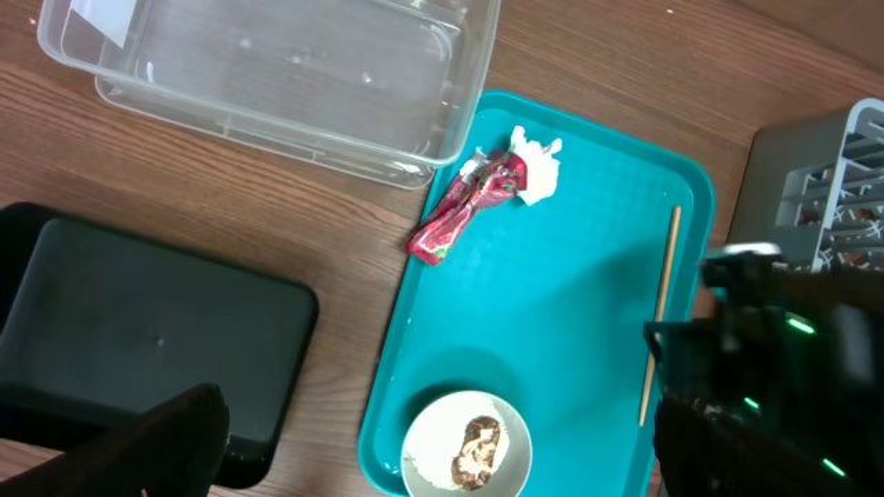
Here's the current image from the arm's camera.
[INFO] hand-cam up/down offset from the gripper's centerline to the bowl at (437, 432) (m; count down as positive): 0.274
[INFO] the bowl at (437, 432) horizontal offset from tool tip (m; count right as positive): -0.005
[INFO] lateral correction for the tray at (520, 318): right
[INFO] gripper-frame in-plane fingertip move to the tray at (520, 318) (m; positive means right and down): 0.080, 0.195
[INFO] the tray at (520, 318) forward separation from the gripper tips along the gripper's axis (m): 0.315
